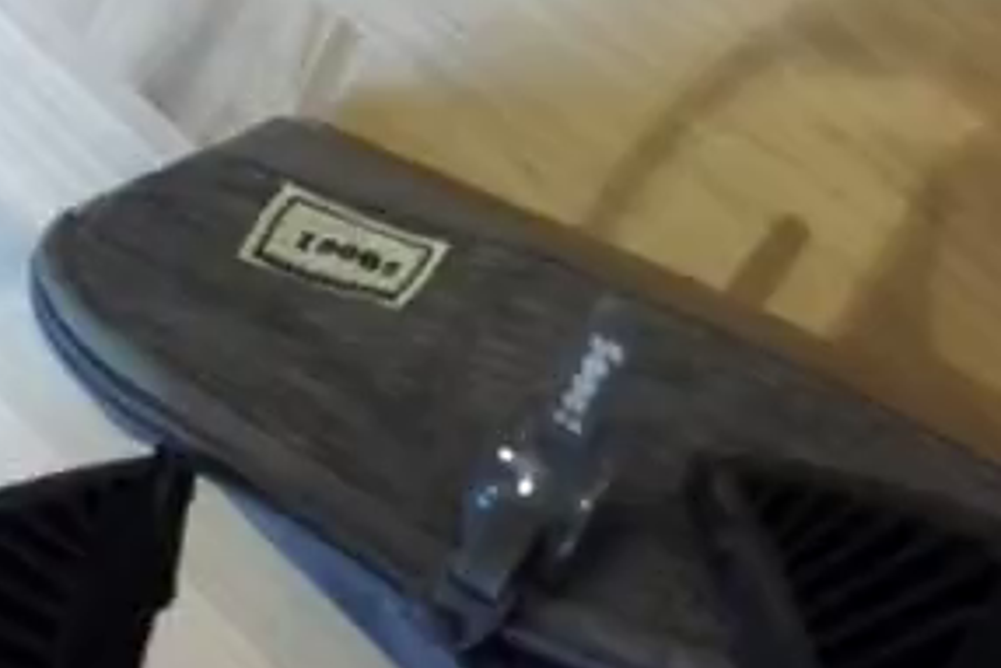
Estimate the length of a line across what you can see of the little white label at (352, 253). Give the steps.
Actual size ≈ 3.6 cm
Opposite edges: (260, 219), (424, 280)
Size in pixels = √((424 − 260)² + (280 − 219)²) = 175 px
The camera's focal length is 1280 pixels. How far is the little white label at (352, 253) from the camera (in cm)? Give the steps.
Depth = focal length × actual size / size in pixels = 1280 × 3.6 / 175 = 26.3 cm
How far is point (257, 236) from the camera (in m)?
0.251
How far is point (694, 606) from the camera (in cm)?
20.7
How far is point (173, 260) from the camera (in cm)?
24.3
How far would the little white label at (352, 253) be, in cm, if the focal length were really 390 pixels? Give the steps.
Depth = focal length × actual size / size in pixels = 390 × 3.6 / 175 = 8.0 cm
